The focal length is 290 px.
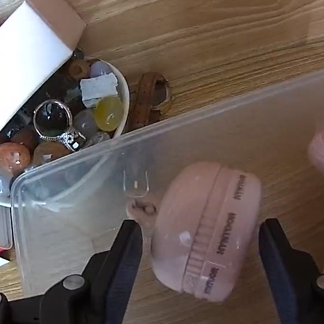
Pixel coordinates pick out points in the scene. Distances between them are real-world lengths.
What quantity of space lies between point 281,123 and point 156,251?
3.45 inches

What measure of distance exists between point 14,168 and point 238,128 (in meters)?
0.11

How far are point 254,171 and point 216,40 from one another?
114 mm

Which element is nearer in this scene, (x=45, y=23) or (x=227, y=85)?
(x=45, y=23)

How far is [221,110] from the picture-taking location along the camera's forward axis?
0.12m

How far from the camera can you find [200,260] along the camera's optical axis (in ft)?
0.32

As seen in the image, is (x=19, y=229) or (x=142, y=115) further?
(x=142, y=115)

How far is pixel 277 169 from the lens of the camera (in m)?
0.18

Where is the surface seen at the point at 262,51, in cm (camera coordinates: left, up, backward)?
(-8.9, 10.0, -24.0)

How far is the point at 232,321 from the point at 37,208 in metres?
0.11

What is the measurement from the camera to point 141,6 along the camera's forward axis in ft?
0.59

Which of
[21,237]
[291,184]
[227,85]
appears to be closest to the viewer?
[21,237]

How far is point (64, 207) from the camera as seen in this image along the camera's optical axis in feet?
0.47

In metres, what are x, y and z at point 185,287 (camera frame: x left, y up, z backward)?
(-0.008, -0.049, -0.106)

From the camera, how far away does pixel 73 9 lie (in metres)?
0.16

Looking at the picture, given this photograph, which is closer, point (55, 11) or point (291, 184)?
point (55, 11)

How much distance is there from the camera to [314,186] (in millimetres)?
168

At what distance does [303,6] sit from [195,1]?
106 millimetres

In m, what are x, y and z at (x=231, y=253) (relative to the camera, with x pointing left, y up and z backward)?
(-0.024, -0.032, -0.096)

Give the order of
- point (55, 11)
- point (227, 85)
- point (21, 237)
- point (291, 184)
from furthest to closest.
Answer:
point (227, 85) → point (291, 184) → point (55, 11) → point (21, 237)

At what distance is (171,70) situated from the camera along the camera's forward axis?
0.23m

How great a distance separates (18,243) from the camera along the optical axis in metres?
0.10
